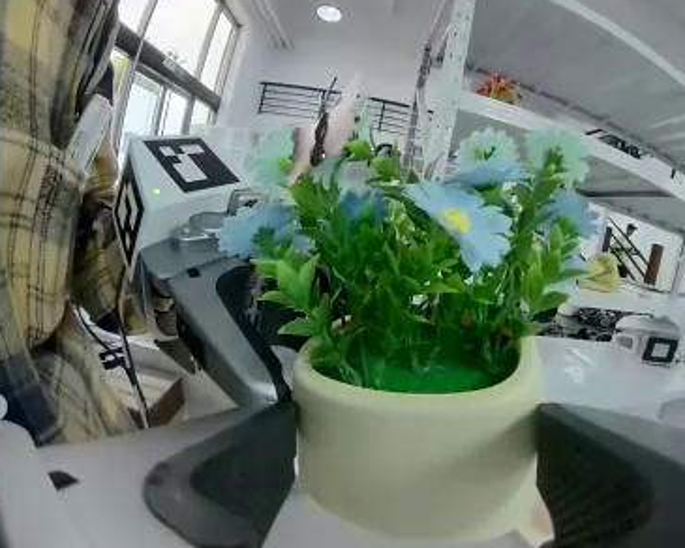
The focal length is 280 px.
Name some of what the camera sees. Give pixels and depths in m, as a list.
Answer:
- cream pot (411, 447): 0.075 m

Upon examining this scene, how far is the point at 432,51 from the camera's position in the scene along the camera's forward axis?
463 mm

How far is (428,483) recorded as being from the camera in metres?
0.076

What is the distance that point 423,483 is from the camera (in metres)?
0.077

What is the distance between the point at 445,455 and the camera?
0.241 feet

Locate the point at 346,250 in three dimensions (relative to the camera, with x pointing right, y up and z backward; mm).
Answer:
(1, 8, -101)

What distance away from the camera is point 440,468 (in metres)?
0.074

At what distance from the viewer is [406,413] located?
0.242 ft

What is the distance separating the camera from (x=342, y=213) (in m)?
0.100

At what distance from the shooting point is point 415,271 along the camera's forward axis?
9.4 cm
